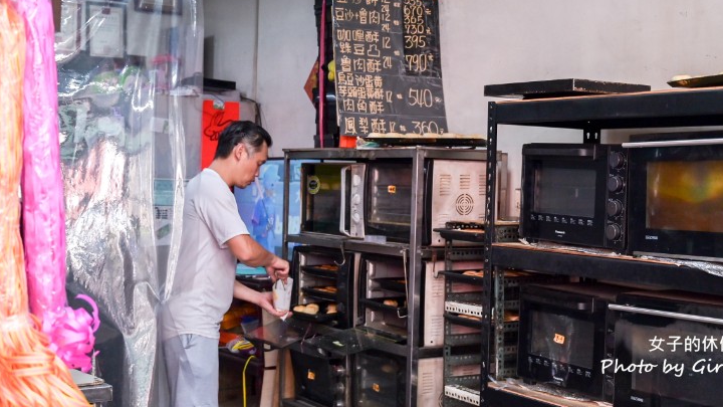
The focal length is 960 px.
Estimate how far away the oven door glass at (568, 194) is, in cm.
334.0
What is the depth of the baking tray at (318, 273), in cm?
477.7
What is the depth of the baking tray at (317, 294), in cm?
475.0
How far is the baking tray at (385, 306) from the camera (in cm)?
439.5
